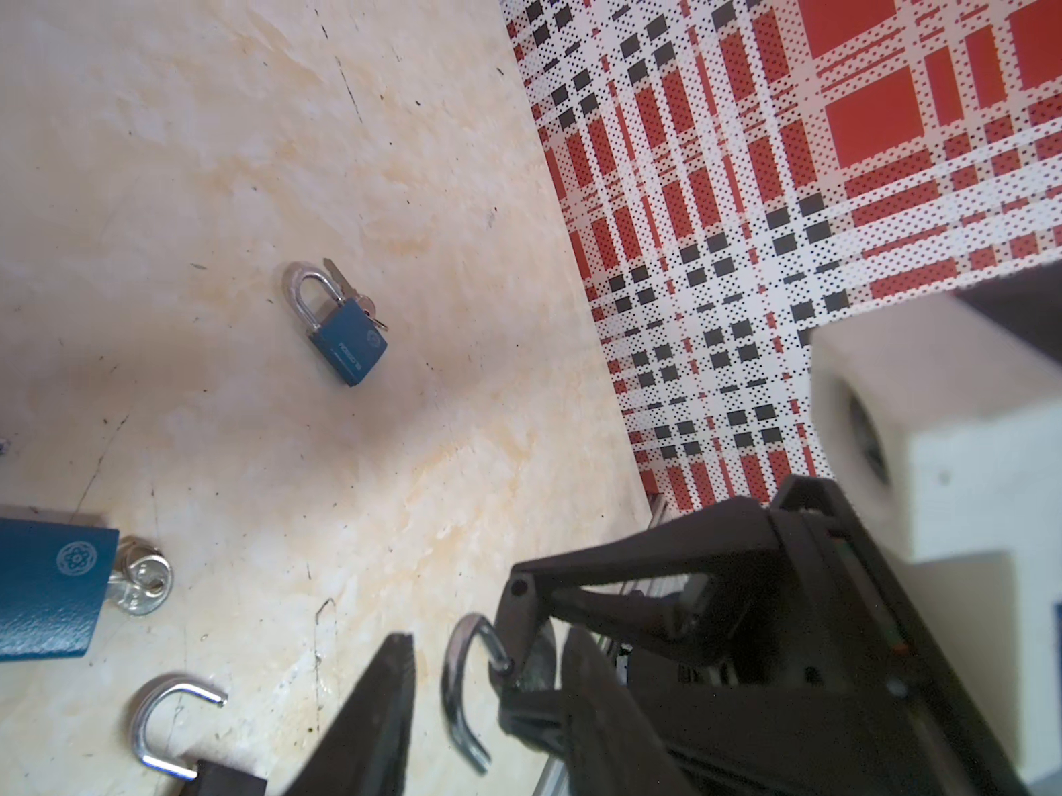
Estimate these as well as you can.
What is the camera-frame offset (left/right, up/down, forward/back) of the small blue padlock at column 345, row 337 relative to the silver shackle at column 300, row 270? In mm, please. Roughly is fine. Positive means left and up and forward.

-25, -35, 1

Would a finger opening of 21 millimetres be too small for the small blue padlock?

Yes.

